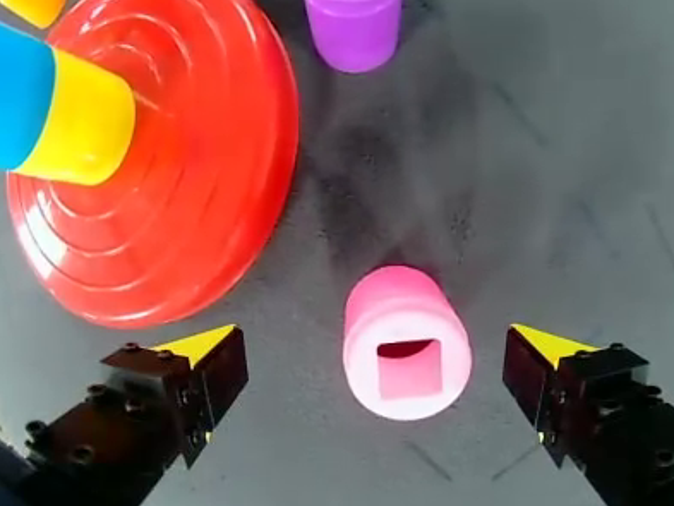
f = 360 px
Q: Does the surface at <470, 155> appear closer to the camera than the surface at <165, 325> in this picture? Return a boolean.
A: True
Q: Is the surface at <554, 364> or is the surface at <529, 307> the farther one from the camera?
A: The surface at <529, 307>.
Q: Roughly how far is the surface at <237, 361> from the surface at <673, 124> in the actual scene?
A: Around 22.9 centimeters.
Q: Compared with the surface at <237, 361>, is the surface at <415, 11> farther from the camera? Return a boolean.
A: True
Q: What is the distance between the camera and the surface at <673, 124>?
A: Around 12.0 centimeters.
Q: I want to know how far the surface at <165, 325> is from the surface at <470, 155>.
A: Around 15.5 centimeters.
